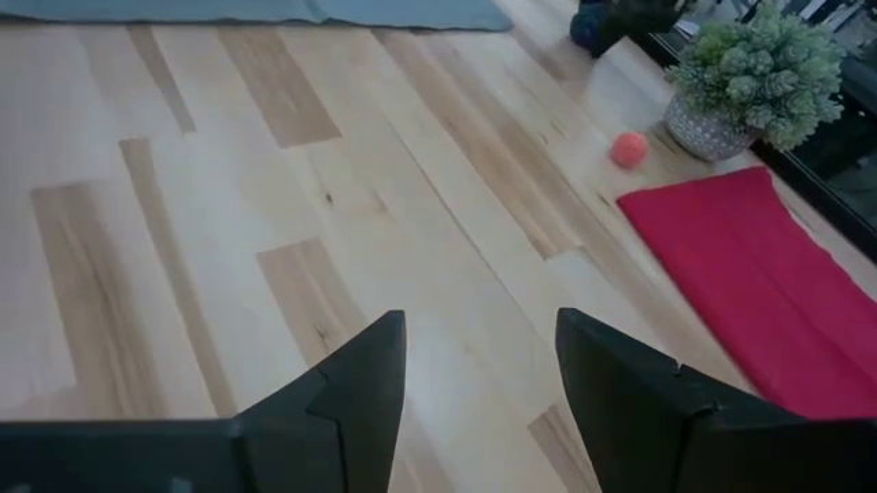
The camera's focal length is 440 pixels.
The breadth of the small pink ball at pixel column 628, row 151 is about 0.03 m.
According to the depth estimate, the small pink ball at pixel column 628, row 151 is 0.41 m from the camera.
